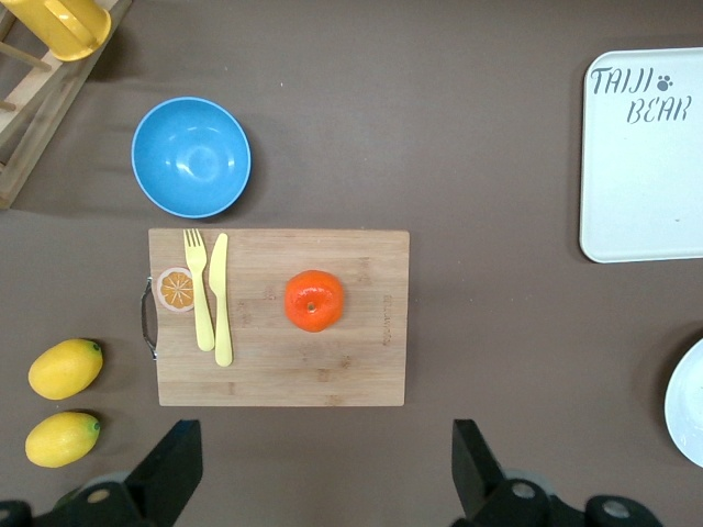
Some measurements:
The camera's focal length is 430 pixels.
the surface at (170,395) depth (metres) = 0.56
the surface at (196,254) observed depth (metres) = 0.53
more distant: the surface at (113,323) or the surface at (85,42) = surface at (113,323)
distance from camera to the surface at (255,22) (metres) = 0.51
